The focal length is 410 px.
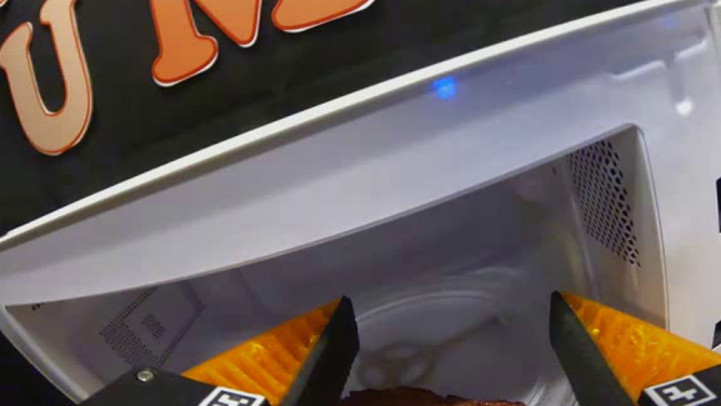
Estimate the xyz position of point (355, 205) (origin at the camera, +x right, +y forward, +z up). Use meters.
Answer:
(-0.001, 0.097, -0.001)

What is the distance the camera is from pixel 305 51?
507 mm

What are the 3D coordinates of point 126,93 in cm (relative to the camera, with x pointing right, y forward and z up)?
(-39.3, 55.6, 17.3)

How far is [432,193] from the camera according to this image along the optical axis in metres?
0.095

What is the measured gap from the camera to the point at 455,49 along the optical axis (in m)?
0.489

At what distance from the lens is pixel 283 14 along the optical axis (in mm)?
489

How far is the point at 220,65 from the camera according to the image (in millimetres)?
523

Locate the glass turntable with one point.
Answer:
(441, 334)

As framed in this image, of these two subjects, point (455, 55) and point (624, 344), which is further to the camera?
point (455, 55)

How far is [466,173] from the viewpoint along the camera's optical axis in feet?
0.304

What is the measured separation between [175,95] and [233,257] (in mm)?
540

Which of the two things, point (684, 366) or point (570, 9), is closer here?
point (684, 366)

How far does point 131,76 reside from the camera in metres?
0.545

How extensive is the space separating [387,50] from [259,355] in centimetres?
47.9

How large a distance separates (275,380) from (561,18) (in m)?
0.585

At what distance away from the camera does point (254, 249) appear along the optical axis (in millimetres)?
104

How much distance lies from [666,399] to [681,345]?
39mm

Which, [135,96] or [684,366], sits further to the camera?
[135,96]
